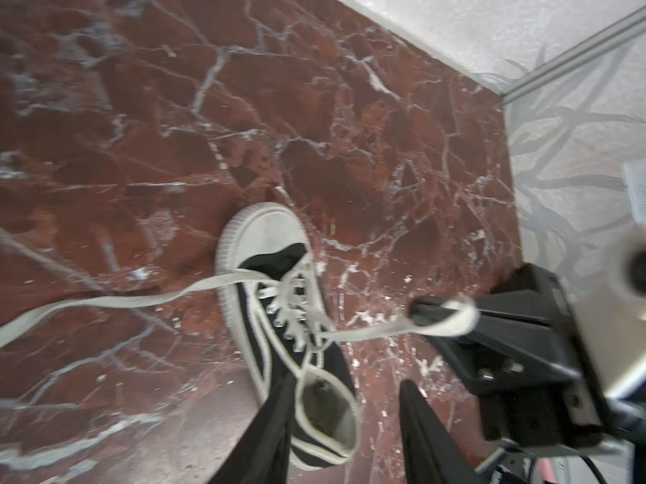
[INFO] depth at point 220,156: 29 centimeters
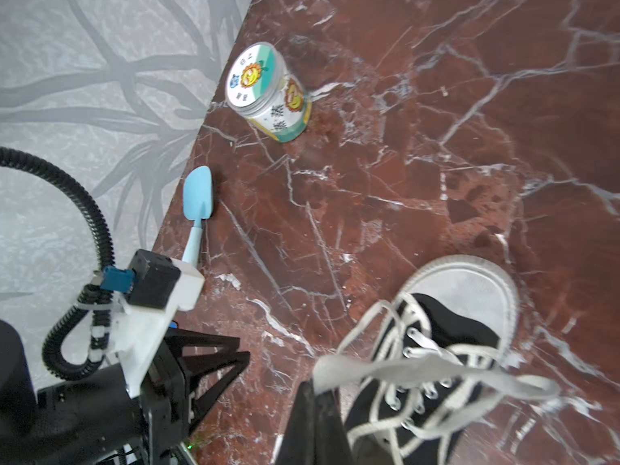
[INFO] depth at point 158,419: 19 centimeters
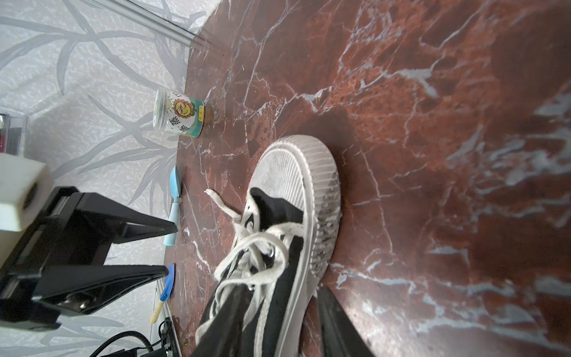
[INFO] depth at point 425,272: 11 centimeters
